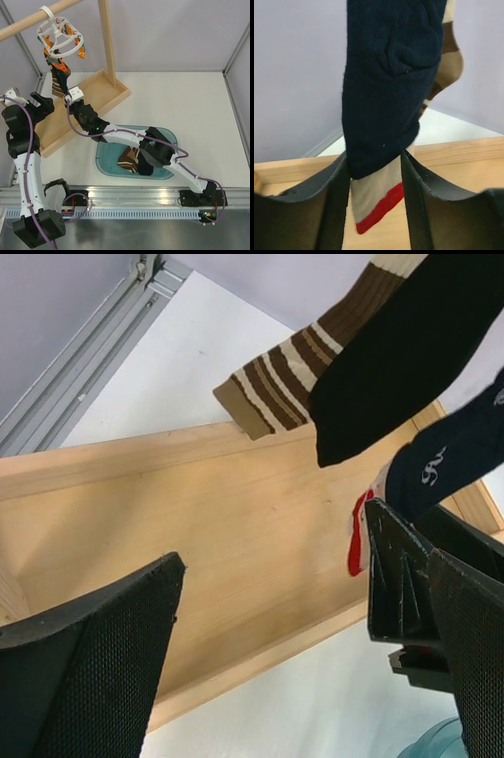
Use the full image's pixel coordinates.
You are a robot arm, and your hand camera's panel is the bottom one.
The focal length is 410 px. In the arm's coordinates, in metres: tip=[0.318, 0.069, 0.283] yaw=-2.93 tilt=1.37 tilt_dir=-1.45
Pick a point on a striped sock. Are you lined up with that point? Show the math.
Striped sock: at (291, 371)
Spot straight below the gripper: (180, 650)
Offset right in the picture ≈ 0.037 m
Offset up in the picture ≈ 0.206 m
Picture right, in the arm's axes = (cos(yaw), sin(yaw)) = (cos(-2.93), sin(-2.93)) = (-0.978, -0.210)
Picture up, in the arm's axes = (-sin(yaw), cos(yaw)) = (0.210, -0.978)
Move = offset right × picture right + offset up × picture up = 0.037 × (-0.978, -0.210) + 0.206 × (0.210, -0.978) = (0.007, -0.209) m
Goal = tip + move = (0.318, 0.069) + (0.007, -0.209) = (0.325, -0.140) m
Length of the move = √(0.007² + (-0.209)²) = 0.209 m
Lined up (within 0.02 m)? 0.209 ≥ 0.02, so no
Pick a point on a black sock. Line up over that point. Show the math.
Black sock: at (404, 348)
Spot straight below the gripper: (180, 650)
Offset right in the picture ≈ 0.076 m
Offset up in the picture ≈ 0.153 m
Picture right, in the arm's axes = (cos(yaw), sin(yaw)) = (cos(-2.93), sin(-2.93)) = (-0.978, -0.210)
Picture up, in the arm's axes = (-sin(yaw), cos(yaw)) = (0.210, -0.978)
Move = offset right × picture right + offset up × picture up = 0.076 × (-0.978, -0.210) + 0.153 × (0.210, -0.978) = (-0.042, -0.166) m
Goal = tip + move = (0.318, 0.069) + (-0.042, -0.166) = (0.276, -0.097) m
Length of the move = √((-0.042)² + (-0.166)²) = 0.171 m
Already lined up (within 0.02 m)? 0.171 ≥ 0.02, so no
